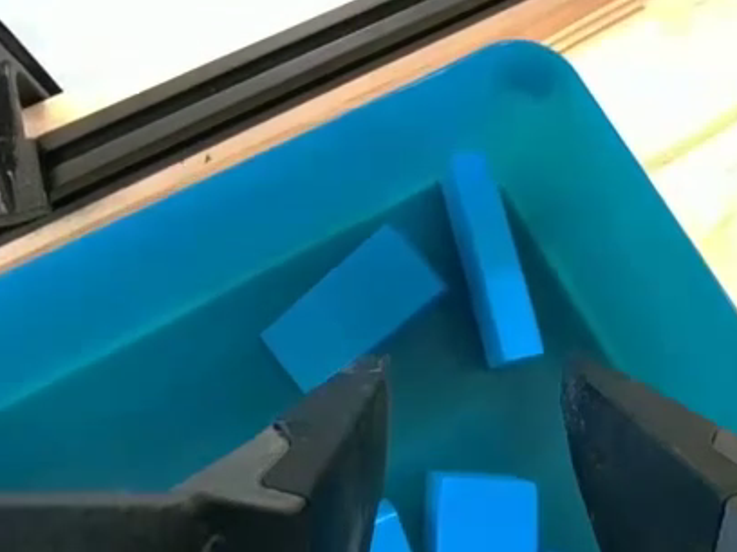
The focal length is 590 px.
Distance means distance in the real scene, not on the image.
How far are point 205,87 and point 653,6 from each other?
0.203 metres

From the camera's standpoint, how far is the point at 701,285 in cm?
15.9

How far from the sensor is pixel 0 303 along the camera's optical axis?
15.6cm

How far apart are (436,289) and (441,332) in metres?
0.026

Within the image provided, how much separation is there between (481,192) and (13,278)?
14.3 centimetres

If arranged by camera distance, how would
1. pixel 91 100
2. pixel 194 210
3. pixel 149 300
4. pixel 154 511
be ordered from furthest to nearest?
pixel 91 100
pixel 149 300
pixel 194 210
pixel 154 511

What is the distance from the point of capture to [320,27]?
233 mm

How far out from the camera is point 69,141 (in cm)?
21.1

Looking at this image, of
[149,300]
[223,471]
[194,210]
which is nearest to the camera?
[223,471]

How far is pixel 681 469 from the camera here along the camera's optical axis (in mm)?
64

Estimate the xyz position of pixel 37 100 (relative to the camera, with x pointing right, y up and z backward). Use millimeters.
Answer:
(-124, 67, -235)

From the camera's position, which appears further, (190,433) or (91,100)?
(91,100)

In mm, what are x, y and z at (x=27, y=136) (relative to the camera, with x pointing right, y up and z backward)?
(-123, 51, -227)

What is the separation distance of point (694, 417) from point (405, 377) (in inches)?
5.66

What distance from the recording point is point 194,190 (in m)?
0.157

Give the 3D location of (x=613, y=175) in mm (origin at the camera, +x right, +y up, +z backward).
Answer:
(75, 31, -172)

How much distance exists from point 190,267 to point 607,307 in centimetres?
14.6

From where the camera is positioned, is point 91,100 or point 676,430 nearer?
point 676,430

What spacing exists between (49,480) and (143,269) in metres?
0.081

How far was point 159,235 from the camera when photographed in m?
0.167

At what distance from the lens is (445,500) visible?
18.0cm

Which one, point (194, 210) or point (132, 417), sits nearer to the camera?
point (194, 210)

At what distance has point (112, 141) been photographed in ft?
0.705
